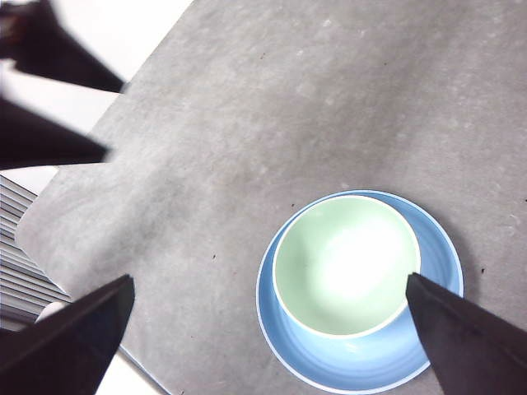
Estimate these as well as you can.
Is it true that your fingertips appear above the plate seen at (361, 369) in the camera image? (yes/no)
yes
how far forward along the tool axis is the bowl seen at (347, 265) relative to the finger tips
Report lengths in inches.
9.1 in
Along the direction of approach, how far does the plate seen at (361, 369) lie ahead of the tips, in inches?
5.8 in
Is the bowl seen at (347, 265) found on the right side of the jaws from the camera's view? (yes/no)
yes
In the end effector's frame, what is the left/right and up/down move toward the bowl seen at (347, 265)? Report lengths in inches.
3.2 in right, 5.3 in down
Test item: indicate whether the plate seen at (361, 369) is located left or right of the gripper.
right
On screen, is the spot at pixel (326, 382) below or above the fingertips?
below
